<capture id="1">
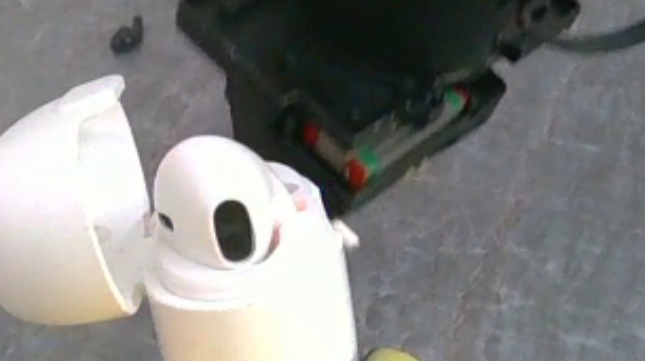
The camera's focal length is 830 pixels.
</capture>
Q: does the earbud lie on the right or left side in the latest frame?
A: Left.
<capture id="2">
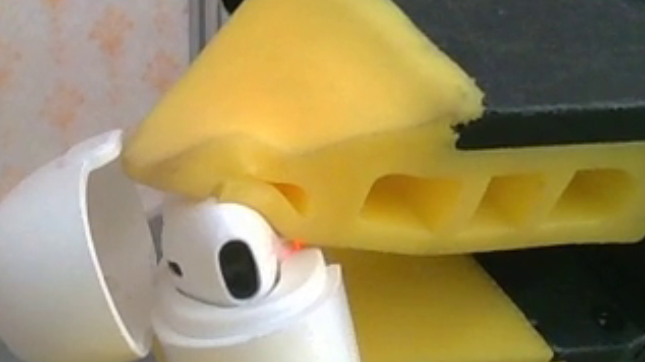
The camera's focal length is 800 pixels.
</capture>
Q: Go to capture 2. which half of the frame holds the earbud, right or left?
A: Left.
